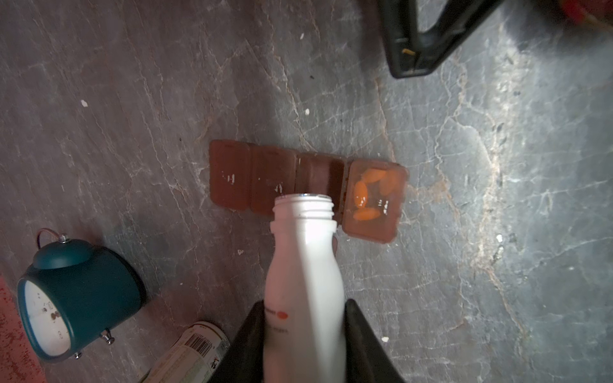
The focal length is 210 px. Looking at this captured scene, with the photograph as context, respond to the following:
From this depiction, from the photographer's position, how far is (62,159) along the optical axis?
0.21 meters

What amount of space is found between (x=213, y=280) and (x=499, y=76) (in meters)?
0.23

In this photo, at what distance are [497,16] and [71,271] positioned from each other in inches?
13.09

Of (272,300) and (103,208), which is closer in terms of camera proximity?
(272,300)

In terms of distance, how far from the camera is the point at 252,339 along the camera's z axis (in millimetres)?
73

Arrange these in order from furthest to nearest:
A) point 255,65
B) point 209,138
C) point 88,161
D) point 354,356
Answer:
point 88,161, point 209,138, point 255,65, point 354,356

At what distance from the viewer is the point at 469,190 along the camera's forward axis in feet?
0.38

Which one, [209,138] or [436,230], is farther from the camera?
[209,138]

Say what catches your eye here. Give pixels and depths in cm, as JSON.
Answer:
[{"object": "pills", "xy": [365, 194], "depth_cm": 11.1}, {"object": "white bottle", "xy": [303, 265], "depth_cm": 8.1}]

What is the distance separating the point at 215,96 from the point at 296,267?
124mm

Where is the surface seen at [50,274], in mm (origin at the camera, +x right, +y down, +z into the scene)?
(-210, 65, 178)

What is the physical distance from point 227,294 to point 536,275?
210mm

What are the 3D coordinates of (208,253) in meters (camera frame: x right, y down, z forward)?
(-0.082, 0.050, 0.184)

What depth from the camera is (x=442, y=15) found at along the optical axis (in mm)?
66

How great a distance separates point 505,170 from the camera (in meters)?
0.11

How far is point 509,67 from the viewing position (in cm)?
10.0

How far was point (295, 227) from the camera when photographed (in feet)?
0.28

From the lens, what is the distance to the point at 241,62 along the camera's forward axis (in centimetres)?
13.7
